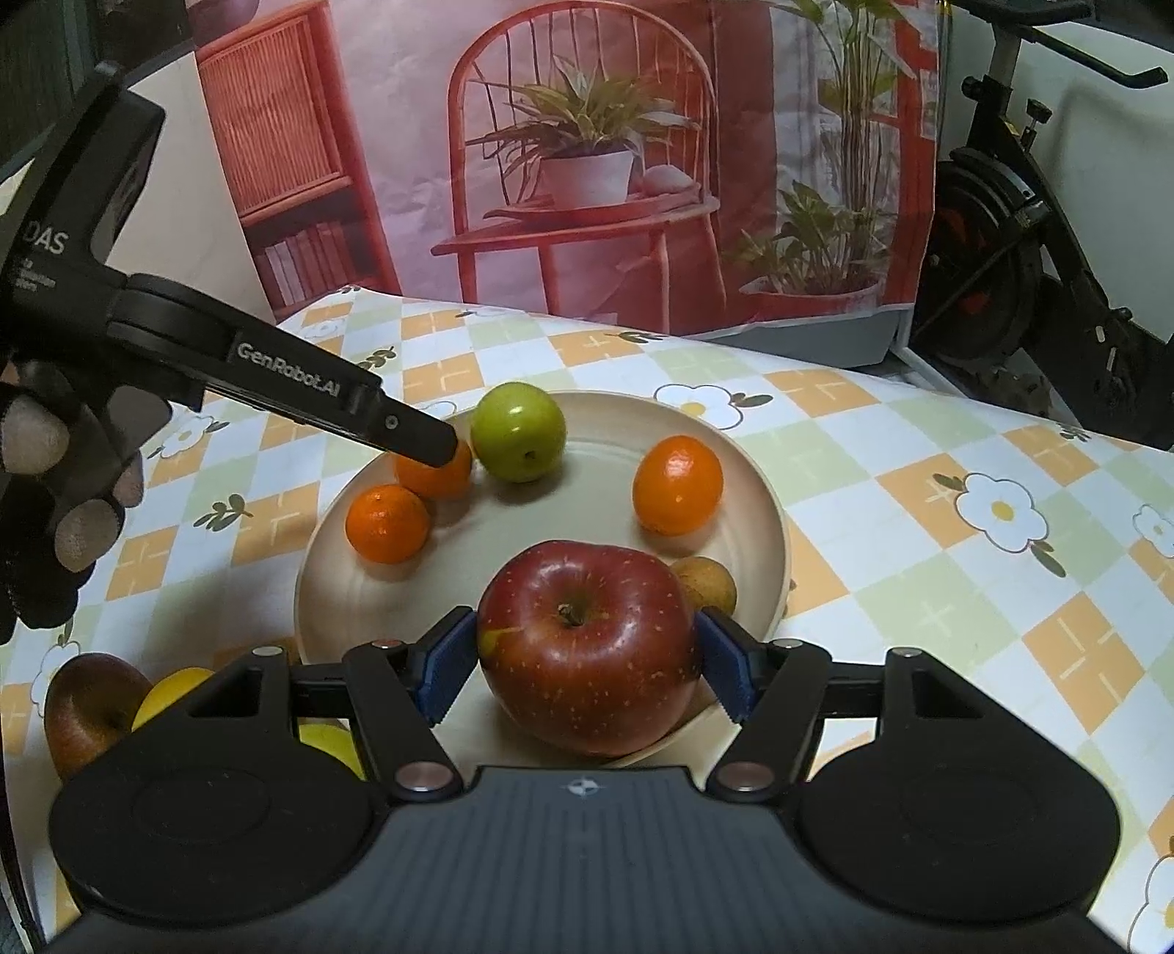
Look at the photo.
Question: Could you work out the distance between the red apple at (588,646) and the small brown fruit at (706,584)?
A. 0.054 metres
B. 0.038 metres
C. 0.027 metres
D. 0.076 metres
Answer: D

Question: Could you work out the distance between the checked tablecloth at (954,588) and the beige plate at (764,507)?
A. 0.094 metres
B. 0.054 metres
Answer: A

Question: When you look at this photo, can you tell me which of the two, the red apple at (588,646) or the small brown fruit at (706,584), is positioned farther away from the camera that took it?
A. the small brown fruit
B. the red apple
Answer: A

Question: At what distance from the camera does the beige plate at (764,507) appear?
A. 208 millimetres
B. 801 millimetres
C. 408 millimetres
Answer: A

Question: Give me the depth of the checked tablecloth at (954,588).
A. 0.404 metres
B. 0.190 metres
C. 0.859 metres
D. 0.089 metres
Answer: B

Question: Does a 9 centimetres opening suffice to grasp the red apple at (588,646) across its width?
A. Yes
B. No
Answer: A

